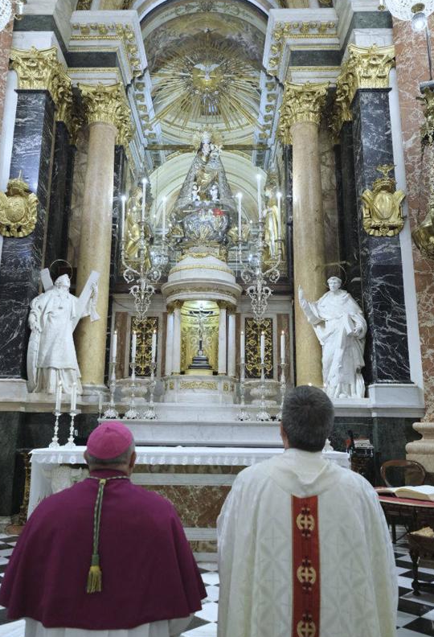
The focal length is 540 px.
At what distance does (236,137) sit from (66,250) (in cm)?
900

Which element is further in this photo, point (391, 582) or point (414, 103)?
point (414, 103)

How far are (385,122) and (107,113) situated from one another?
5.05 meters

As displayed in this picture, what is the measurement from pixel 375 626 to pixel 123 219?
9.79 metres

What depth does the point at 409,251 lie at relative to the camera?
818 centimetres

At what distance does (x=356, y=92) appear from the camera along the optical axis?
9094mm

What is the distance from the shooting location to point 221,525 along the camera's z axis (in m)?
2.20

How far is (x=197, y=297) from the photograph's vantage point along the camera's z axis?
9336 millimetres

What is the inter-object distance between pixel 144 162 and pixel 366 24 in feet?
25.0

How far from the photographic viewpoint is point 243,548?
207 cm

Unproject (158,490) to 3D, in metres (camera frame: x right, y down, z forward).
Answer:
(-0.59, 1.72, 5.43)

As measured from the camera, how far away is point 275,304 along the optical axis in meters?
10.4

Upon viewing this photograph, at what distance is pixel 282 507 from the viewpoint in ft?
6.79

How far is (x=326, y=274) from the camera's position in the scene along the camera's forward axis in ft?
32.7

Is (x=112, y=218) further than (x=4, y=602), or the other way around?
(x=112, y=218)

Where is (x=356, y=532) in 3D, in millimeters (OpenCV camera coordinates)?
(526, 808, 2053)

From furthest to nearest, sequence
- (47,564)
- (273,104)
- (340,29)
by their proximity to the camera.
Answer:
(273,104), (340,29), (47,564)

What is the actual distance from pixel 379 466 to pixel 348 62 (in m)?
6.69

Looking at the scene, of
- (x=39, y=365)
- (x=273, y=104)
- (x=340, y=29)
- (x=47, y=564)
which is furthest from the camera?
(x=273, y=104)

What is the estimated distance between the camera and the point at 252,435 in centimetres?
721

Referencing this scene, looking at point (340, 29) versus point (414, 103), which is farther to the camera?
point (340, 29)

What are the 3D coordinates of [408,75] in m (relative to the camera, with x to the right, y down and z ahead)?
(3.04, -3.85, 8.56)

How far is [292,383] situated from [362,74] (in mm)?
5452
